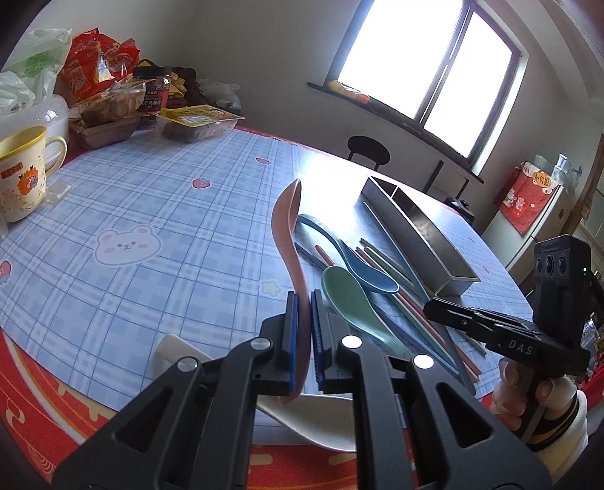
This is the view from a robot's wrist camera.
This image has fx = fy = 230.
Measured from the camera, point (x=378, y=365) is 0.066 m away.
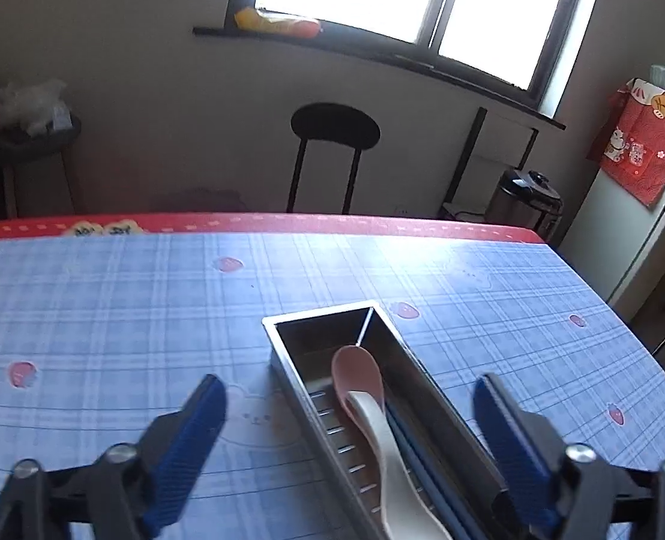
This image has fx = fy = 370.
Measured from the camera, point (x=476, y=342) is 0.347 m away.
